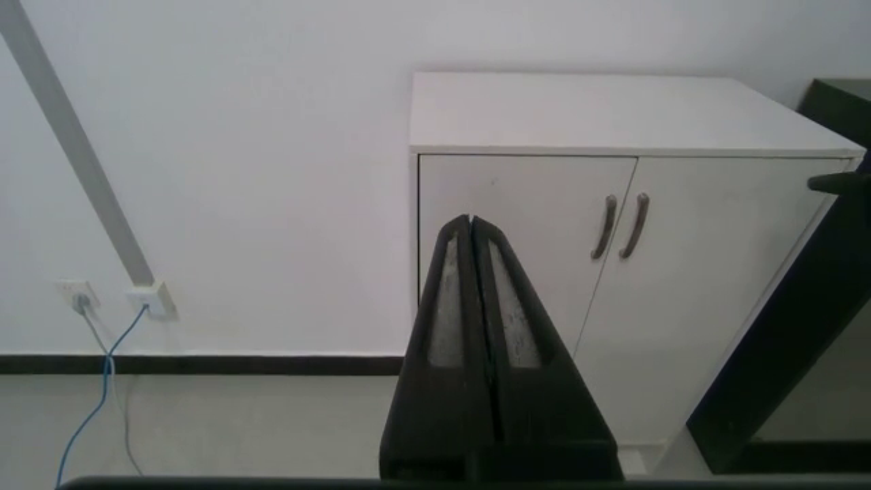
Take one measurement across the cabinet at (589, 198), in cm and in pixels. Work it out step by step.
Actual span ≈ 54.1 cm
Opposite edges: (415, 83), (758, 310)
Span in pixels = √((758 − 415)² + (310 − 83)²) = 411 px
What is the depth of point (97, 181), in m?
0.721
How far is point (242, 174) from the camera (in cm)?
73.0
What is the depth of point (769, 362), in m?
0.723
